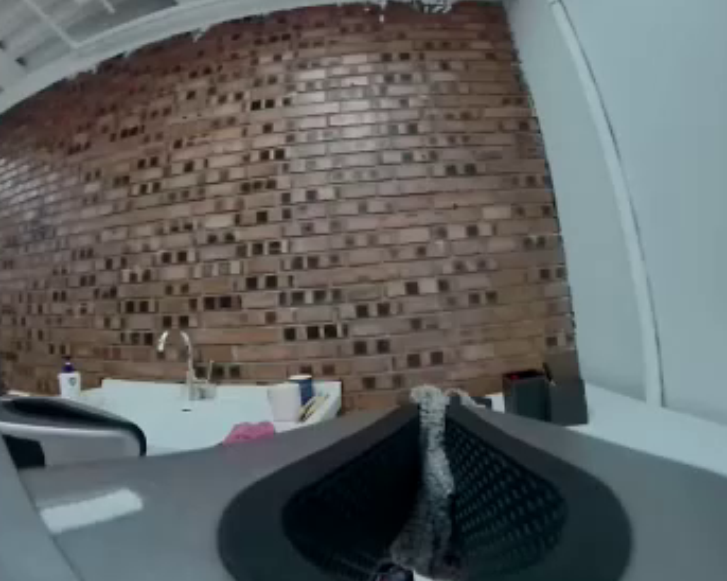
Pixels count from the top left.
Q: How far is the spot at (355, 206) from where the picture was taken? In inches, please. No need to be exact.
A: 42
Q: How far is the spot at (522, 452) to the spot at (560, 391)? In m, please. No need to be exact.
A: 0.66
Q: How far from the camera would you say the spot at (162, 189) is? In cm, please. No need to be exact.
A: 119
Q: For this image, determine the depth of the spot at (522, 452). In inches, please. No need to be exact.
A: 3
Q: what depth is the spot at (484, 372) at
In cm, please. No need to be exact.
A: 98
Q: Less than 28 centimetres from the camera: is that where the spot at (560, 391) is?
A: no
